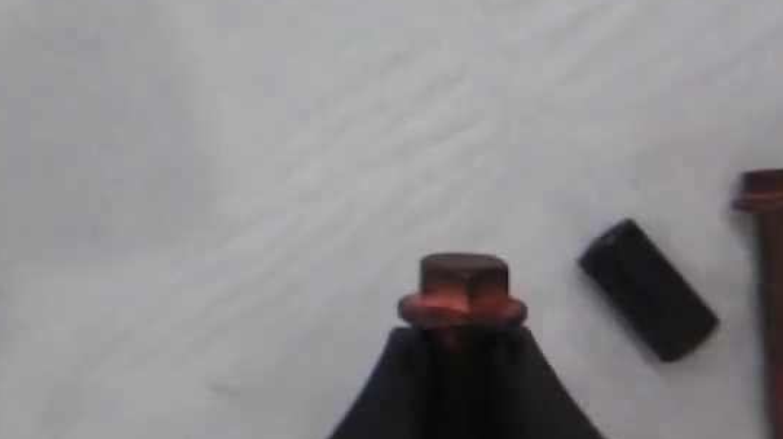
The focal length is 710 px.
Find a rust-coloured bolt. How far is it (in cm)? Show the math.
Location: (774, 194)
Edges: (770, 426), (779, 168)
Apparent size = √((779 − 770)² + (426 − 168)²) = 258 px
Actual size ≈ 6.5 cm
Distance from the camera = focal length × actual size / apparent size = 710 × 6.5 / 258 = 17.9 cm
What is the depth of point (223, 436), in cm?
19.2
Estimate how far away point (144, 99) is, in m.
0.192
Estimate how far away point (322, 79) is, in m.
0.188
